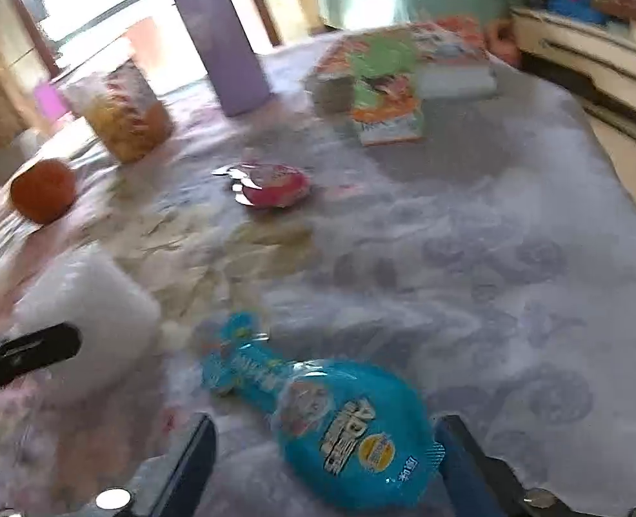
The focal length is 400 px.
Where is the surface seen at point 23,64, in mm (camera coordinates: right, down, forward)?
(-1712, -1231, 1670)

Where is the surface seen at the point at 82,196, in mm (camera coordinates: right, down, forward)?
(-282, -84, 417)

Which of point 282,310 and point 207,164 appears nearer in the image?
point 282,310

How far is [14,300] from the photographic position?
29.2 centimetres

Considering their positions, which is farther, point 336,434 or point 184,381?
point 184,381

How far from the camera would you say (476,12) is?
1.29m

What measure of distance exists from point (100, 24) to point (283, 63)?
3.10 m

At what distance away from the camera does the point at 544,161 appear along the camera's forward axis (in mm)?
187

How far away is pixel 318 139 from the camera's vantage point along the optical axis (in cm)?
28.7

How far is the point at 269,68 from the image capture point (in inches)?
19.80

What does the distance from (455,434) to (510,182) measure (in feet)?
0.46

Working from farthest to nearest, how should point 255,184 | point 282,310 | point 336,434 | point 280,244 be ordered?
point 255,184, point 280,244, point 282,310, point 336,434

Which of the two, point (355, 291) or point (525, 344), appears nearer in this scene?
point (525, 344)

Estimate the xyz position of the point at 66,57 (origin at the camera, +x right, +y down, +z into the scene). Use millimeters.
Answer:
(-2019, -1728, 2474)

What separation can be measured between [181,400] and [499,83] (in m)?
0.32

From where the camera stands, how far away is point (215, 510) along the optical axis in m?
0.11

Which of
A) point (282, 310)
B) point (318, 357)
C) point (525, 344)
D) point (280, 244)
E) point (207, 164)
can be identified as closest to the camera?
point (525, 344)

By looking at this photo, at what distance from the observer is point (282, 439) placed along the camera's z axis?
0.10 meters

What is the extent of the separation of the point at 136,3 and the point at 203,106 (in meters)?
3.09

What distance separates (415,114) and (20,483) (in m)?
0.31

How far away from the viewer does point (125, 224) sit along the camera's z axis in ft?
0.97

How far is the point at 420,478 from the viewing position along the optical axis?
3.32 inches

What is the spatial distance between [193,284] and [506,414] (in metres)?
0.16
